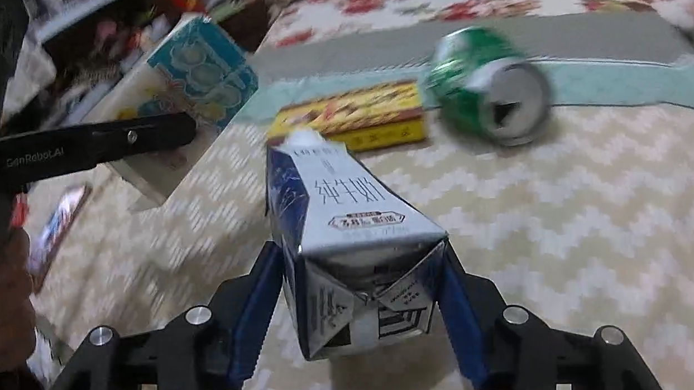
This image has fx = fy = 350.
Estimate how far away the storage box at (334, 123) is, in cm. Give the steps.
Actual span ~ 11.9 cm
Edges: (267, 135), (422, 108)
Apparent span = sqrt((422 - 267)**2 + (135 - 108)**2) = 157 px
Distance = focal length * actual span / apparent span = 350 * 11.9 / 157 = 26.5 cm
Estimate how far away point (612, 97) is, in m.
0.220
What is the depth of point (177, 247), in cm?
23.0
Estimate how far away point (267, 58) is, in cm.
50.9
